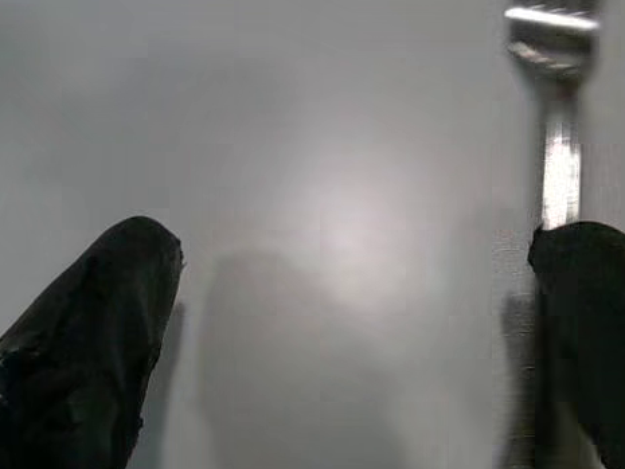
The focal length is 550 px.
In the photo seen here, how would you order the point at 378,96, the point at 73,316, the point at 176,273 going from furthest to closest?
the point at 378,96, the point at 176,273, the point at 73,316

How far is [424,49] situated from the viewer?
0.460 feet

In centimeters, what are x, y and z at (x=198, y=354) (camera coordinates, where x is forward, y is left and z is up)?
(11.4, 2.3, -2.4)

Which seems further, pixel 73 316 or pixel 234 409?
pixel 234 409

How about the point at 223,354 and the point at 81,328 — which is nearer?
the point at 81,328

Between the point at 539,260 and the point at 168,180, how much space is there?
0.273 ft

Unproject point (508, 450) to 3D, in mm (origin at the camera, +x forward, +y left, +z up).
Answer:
(100, -36, -39)

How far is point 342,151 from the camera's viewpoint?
13.1 centimetres

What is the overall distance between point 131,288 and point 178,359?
0.122 feet

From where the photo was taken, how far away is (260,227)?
124 millimetres

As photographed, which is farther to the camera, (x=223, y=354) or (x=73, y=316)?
(x=223, y=354)

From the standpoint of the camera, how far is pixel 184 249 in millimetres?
122

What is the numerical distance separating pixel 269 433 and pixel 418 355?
0.033 m

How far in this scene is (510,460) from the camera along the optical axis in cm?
10.0

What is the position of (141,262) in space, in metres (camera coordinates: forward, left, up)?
(0.086, 0.027, -0.004)

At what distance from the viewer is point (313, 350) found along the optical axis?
11.4 cm

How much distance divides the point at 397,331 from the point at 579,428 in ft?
0.122

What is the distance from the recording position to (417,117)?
0.436ft

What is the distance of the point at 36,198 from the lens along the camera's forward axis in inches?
5.03

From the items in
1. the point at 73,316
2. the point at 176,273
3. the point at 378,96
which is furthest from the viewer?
the point at 378,96

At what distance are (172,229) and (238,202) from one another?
16 mm

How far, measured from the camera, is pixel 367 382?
11.1cm

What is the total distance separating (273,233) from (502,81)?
0.227 ft
